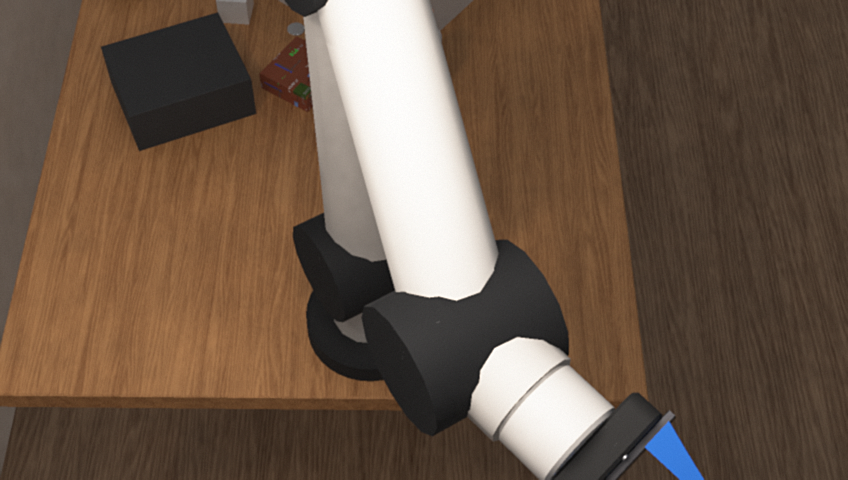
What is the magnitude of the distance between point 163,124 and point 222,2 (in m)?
0.214

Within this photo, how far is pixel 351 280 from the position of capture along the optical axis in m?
1.117

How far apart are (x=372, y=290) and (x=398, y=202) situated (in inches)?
12.37

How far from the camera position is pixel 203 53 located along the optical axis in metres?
1.442

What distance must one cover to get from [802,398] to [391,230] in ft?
4.909

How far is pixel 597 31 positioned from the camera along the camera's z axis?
1.570 meters

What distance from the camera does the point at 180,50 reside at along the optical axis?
1.444m

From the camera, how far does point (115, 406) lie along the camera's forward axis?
49.85 inches

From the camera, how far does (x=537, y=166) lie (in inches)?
56.54

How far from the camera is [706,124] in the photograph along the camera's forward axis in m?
2.493

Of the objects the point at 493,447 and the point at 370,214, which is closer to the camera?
the point at 370,214

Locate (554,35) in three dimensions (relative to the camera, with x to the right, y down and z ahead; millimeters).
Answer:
(174, -273, 1564)

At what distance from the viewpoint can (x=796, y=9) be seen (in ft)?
8.852

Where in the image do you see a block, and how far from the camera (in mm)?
(235, 11), 1546 mm

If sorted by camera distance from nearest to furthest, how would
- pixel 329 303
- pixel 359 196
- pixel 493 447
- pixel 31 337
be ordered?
pixel 359 196 < pixel 329 303 < pixel 31 337 < pixel 493 447

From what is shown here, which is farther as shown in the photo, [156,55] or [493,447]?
[493,447]

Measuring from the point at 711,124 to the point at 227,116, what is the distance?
1.349m

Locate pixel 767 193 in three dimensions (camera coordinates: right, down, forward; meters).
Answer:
(0.701, -0.095, 2.390)
